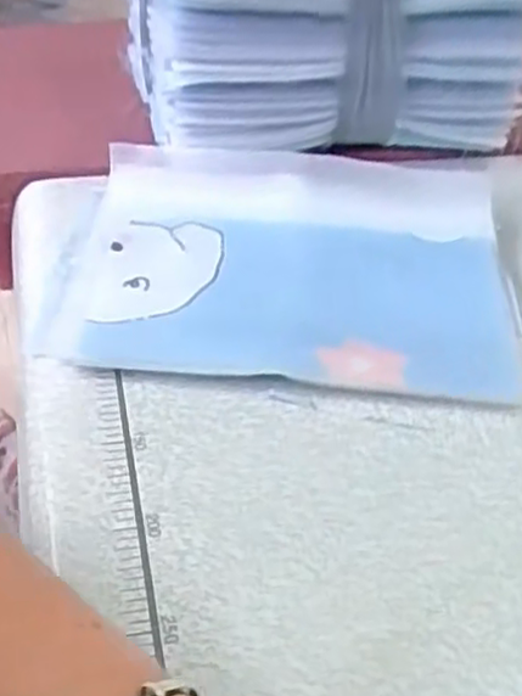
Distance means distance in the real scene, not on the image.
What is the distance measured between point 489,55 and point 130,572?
410 mm

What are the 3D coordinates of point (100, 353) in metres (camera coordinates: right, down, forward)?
(-0.078, 0.004, 0.405)

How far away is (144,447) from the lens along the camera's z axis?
0.37 metres

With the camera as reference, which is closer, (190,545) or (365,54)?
(190,545)

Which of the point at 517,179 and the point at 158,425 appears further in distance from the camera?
the point at 517,179

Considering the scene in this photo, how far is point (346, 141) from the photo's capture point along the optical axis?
22.31 inches

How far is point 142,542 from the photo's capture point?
325 mm

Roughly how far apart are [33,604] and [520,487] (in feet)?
0.74

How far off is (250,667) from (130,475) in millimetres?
106

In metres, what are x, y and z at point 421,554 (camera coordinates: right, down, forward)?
(0.066, 0.084, 0.327)

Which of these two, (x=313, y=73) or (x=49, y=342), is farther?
(x=313, y=73)

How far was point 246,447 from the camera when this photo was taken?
1.222ft

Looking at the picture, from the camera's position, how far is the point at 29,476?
14.09 inches

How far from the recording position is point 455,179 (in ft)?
1.70

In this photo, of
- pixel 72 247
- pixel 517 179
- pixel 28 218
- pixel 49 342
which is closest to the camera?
pixel 49 342

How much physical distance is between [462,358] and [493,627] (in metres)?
0.15

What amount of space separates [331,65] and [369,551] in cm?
32.2

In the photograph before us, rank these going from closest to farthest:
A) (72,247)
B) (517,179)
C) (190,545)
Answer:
(190,545), (72,247), (517,179)

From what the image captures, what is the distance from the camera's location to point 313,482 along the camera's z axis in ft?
1.17

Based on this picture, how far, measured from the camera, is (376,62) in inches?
21.09

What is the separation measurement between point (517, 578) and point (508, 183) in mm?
333

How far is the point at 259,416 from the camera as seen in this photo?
0.39 meters

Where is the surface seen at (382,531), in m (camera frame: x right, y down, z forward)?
(0.051, 0.077, 0.335)
